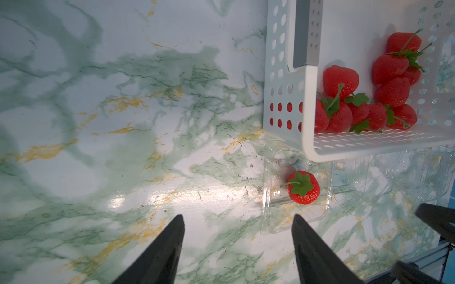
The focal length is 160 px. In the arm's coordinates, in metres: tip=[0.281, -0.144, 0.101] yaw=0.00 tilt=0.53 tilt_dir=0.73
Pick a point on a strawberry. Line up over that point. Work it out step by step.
Strawberry: at (392, 93)
Going straight down, the gripper lands at: (202, 172)
Error right in the picture: about 0.282 m
Error up in the picture: about 0.088 m
Picture right, in the arm's axes = (cos(yaw), sin(yaw)) = (cos(0.00), sin(0.00)) = (1.000, 0.000)
Picture up, in the arm's axes = (-sin(yaw), cos(yaw)) = (0.000, 1.000)
Move = error right * picture right + error up * picture up = 0.282 * (1.000, 0.000) + 0.088 * (0.000, 1.000) = (0.282, 0.088) m
Target = tip + move = (0.281, -0.144) + (0.282, 0.088) = (0.563, -0.056) m
Distance to move = sqrt(0.282^2 + 0.088^2) = 0.295 m
Lined up before moving (within 0.02 m)? 0.295 >= 0.02, so no
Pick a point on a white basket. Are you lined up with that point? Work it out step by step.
White basket: at (354, 26)
Going straight down, the gripper lands at: (202, 172)
Error right in the picture: about 0.221 m
Error up in the picture: about 0.177 m
Picture right, in the arm's axes = (cos(yaw), sin(yaw)) = (cos(0.00), sin(0.00)) = (1.000, 0.000)
Picture up, in the arm's axes = (-sin(yaw), cos(yaw)) = (0.000, 1.000)
Move = error right * picture right + error up * picture up = 0.221 * (1.000, 0.000) + 0.177 * (0.000, 1.000) = (0.221, 0.177) m
Target = tip + move = (0.281, -0.144) + (0.221, 0.177) = (0.502, 0.033) m
Distance to move = sqrt(0.221^2 + 0.177^2) = 0.283 m
Lined up (within 0.02 m)? 0.283 >= 0.02, so no
